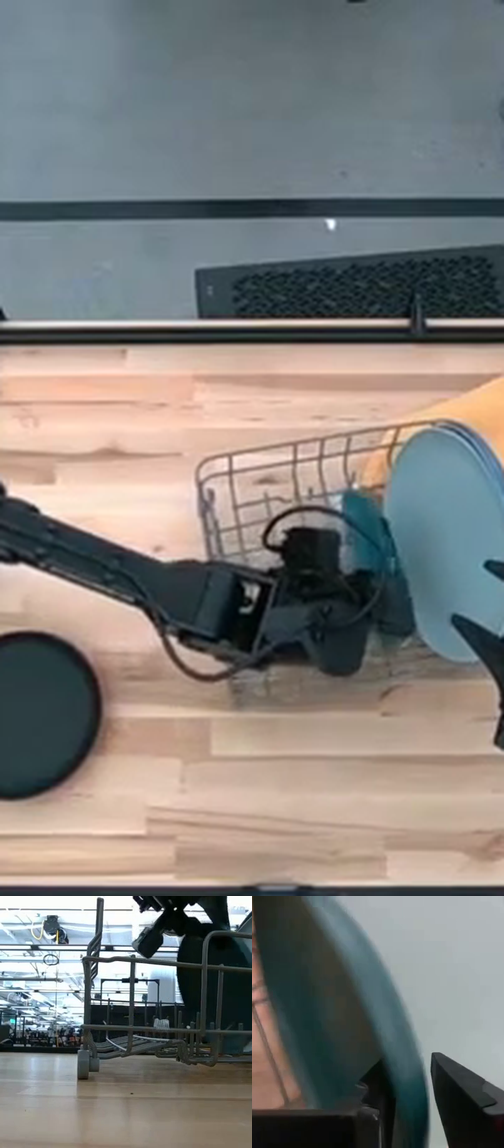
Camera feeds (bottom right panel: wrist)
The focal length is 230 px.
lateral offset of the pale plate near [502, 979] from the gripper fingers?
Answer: 6.8 cm right
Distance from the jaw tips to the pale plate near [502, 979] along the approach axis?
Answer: roughly 6.4 cm
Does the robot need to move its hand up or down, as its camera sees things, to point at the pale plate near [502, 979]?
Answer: up
